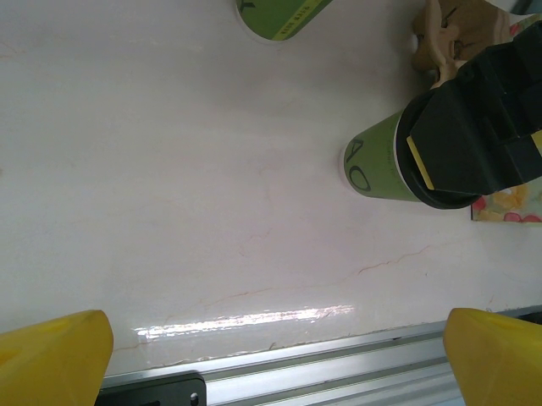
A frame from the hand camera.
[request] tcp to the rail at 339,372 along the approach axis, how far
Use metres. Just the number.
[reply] 0.155
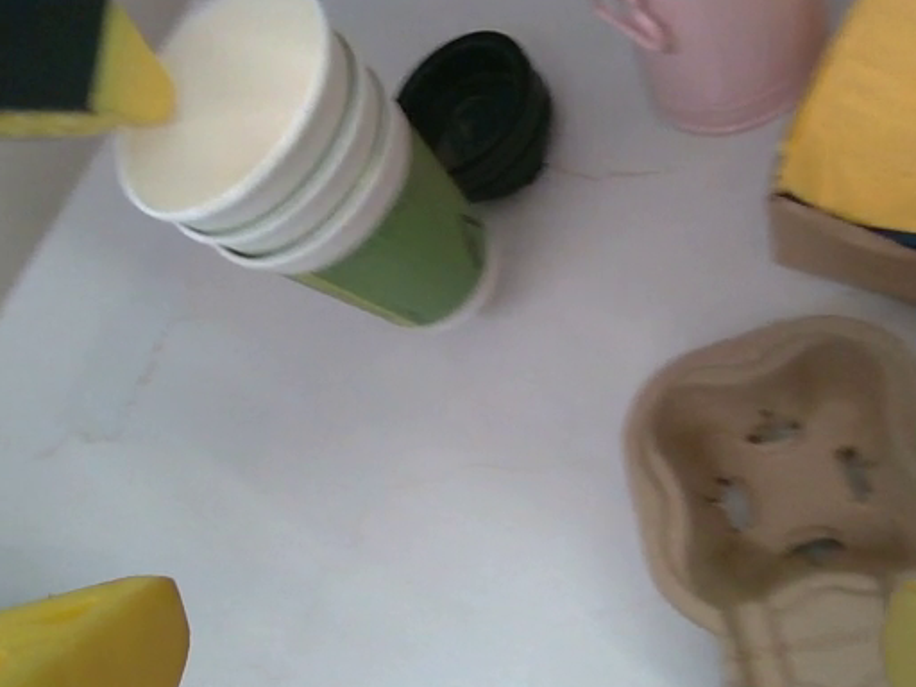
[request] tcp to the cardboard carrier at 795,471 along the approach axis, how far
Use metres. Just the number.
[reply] 0.159
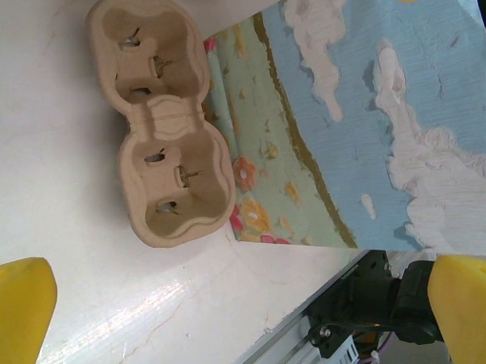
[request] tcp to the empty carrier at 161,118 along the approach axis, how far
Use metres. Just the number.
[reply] 0.218
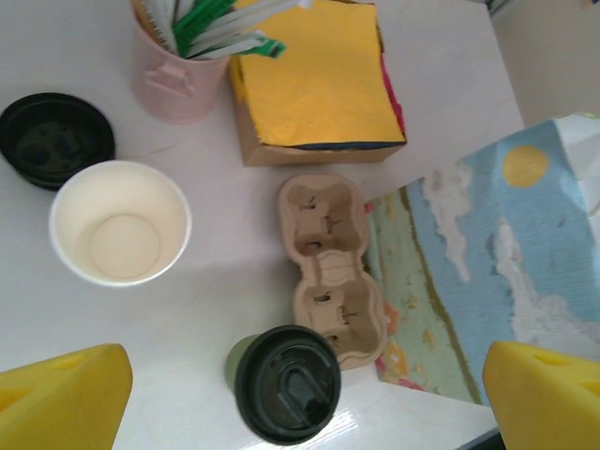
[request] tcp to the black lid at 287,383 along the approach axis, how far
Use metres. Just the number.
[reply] 0.128
